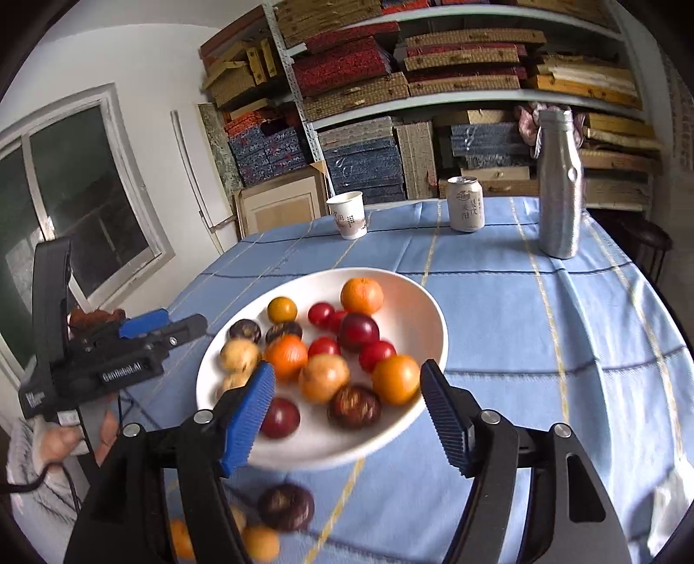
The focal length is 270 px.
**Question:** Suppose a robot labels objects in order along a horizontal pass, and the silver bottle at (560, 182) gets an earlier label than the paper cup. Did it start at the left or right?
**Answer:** Right

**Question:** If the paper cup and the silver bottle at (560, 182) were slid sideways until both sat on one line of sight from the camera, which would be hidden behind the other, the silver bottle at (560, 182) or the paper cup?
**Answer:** The paper cup

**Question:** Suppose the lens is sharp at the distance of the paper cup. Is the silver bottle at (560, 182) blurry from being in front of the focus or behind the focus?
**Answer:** In front of the focus

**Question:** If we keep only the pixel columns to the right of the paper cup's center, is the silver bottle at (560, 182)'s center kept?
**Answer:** Yes

